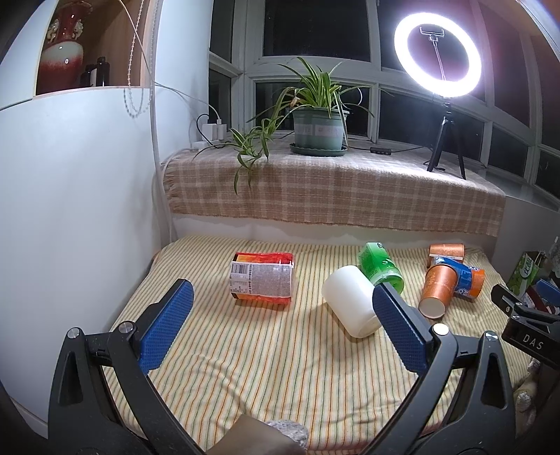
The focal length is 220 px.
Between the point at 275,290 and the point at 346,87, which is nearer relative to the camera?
the point at 275,290

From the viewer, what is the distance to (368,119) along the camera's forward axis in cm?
102.3

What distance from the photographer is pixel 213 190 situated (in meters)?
0.467

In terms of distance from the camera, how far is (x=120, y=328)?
0.058 m

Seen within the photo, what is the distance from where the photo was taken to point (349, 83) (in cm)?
94.1

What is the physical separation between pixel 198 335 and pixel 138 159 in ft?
1.270

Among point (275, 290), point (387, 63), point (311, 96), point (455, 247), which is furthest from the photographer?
point (387, 63)

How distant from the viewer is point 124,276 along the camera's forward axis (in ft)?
1.214

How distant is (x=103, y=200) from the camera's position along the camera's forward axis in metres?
0.306

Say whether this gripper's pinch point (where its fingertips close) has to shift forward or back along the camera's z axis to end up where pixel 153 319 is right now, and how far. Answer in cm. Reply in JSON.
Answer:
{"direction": "back", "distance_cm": 6.2}

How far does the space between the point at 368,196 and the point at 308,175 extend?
0.134 metres

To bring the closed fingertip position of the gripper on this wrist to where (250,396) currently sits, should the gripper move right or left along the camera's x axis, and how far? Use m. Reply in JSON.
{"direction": "left", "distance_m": 0.037}

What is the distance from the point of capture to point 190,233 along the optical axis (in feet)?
1.761

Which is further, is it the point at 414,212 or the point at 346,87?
the point at 346,87

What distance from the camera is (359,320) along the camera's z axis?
0.248 metres

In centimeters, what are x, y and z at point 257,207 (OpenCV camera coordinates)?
(-5.2, -3.1, 47.4)

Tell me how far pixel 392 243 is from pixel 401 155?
336mm

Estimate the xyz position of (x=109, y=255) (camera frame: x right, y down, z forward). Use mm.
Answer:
(-344, 68, 327)

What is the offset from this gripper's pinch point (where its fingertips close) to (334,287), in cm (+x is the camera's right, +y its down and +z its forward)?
(7.9, 6.1, 16.9)

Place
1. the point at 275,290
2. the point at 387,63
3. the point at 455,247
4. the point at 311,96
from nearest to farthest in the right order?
the point at 275,290
the point at 455,247
the point at 311,96
the point at 387,63

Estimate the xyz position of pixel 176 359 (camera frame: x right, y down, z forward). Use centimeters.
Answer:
(-14.7, 19.3, 23.0)

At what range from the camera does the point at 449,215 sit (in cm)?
40.9

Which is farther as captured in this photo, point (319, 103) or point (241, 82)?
point (241, 82)

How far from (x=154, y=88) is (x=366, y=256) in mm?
603

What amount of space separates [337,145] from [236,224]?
315 millimetres

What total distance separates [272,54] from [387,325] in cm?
127.4

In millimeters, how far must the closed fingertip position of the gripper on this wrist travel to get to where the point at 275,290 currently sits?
188
